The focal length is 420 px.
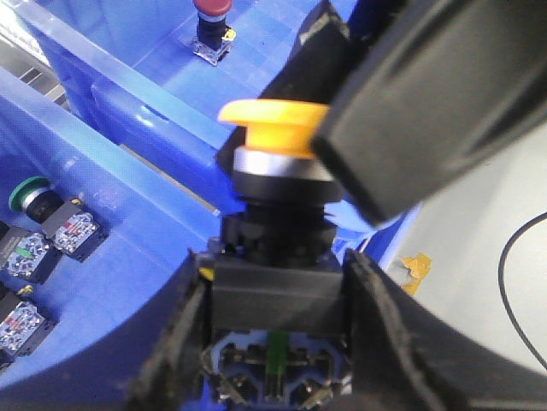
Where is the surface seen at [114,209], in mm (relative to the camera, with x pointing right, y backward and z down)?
(-118, -312, 17)

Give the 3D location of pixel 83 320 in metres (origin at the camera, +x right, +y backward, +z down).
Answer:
(-0.159, -0.351, 0.111)

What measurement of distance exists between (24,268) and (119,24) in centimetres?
24.0

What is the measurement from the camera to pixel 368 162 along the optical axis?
0.072m

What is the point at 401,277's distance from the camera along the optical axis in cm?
136.9

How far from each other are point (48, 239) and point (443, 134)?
359 millimetres

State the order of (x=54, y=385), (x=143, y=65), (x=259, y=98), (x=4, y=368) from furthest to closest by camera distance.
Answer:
1. (x=143, y=65)
2. (x=4, y=368)
3. (x=259, y=98)
4. (x=54, y=385)

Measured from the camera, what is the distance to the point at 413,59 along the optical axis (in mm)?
69

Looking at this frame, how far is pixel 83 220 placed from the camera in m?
0.358

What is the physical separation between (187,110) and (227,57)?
254 mm

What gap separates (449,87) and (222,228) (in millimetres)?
67

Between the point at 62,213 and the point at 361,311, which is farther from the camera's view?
the point at 62,213

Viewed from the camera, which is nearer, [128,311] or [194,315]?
[194,315]

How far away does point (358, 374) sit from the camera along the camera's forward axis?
9.9 cm

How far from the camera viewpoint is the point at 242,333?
10.4 centimetres

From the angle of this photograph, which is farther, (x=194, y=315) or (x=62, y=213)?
(x=62, y=213)

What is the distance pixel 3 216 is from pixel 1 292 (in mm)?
77

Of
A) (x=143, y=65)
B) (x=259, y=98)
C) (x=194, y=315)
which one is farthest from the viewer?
(x=143, y=65)

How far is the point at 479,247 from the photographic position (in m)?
1.408

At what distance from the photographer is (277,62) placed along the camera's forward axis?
0.496 m

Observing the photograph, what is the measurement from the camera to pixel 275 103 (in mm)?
101

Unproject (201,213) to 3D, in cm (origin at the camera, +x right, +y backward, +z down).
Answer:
(-4.0, -22.9, 1.5)

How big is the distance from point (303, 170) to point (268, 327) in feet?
0.129
